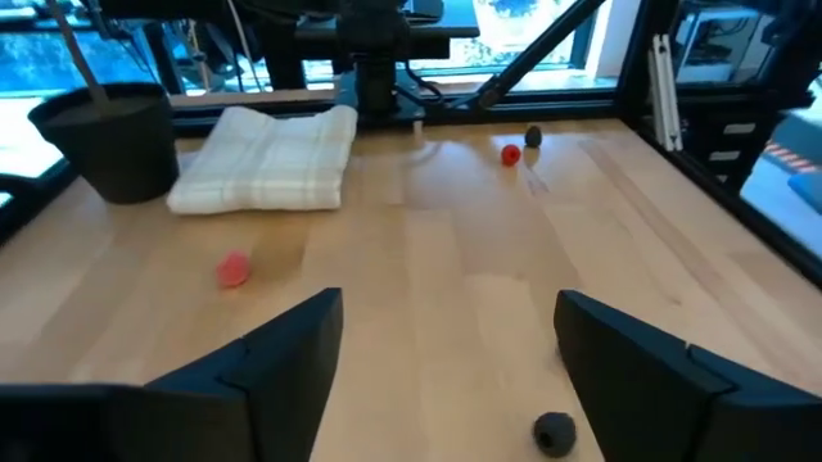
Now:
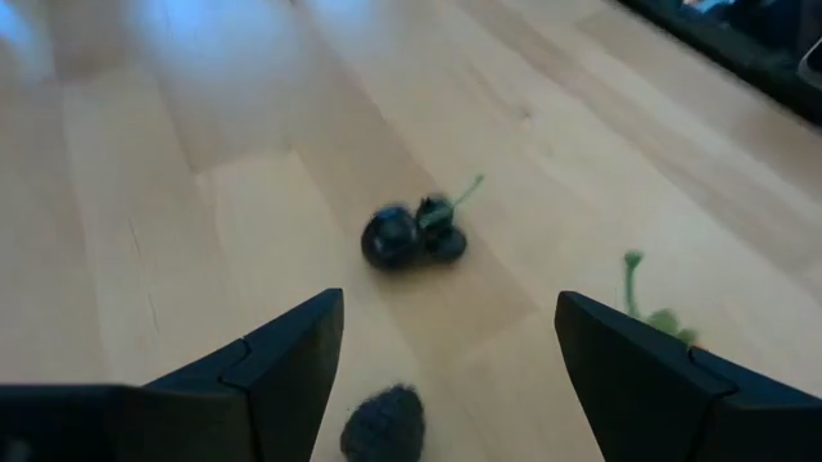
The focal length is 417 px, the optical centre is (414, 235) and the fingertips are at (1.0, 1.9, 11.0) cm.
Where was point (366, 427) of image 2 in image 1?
[547, 426]
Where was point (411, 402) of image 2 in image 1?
[568, 422]
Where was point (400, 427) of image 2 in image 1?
[564, 433]
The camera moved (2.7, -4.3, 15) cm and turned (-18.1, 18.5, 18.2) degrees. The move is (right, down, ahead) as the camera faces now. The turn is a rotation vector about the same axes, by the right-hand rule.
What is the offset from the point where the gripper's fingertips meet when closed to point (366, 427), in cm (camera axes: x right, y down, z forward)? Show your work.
Match in image 1: (547, 426)
Lens distortion: small
Without the rotation = (547, 426) rotated by (18.1, -18.5, -18.2) degrees = (431, 254)
Shift in y = 254 - 427 = -173 px
Pixels from centre = 254 - 235 = 19 px
Depth = (focal length · move down - pixels from centre · move ahead) / shift = (417 · (-4.3) - 19 · 15) / (-173) = (-1793.1 - 285) / (-173) = -2078.1 / (-173) = 12.0 cm
Right of the camera = (x - centre x) · depth / focal length = (366 - 414) · 12.0 / 417 = -1.4 cm
Down from the camera = (y - centre y) · depth / focal length = (427 - 235) · 12.0 / 417 = 5.5 cm
From the fingertips = (right, down, depth) - fingertips = (-1.4, 5.5, 12.0) - (1.0, 1.9, 11.0) = (-2.4, 3.6, 1.0) cm
If I closed now, would that point be between the fingertips? no
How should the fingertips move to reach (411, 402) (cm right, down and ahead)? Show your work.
Match in image 1: (568, 422)
Lens distortion: small
Without the rotation = (568, 422) rotated by (18.1, -18.5, -18.2) degrees = (446, 244)
Shift in y = 244 - 402 = -158 px
Pixels from centre = 244 - 235 = 9 px
Depth = (focal length · move down - pixels from centre · move ahead) / shift = (417 · (-4.3) - 9 · 15) / (-158) = (-1793.1 - 135) / (-158) = -1928.1 / (-158) = 12.2 cm
Right of the camera = (x - centre x) · depth / focal length = (411 - 414) · 12.2 / 417 = -0.1 cm
Down from the camera = (y - centre y) · depth / focal length = (402 - 235) · 12.2 / 417 = 4.9 cm
From the fingertips = (right, down, depth) - fingertips = (-0.1, 4.9, 12.2) - (1.0, 1.9, 11.0) = (-1.1, 3.0, 1.2) cm
If I closed now, would that point be between the fingertips? no
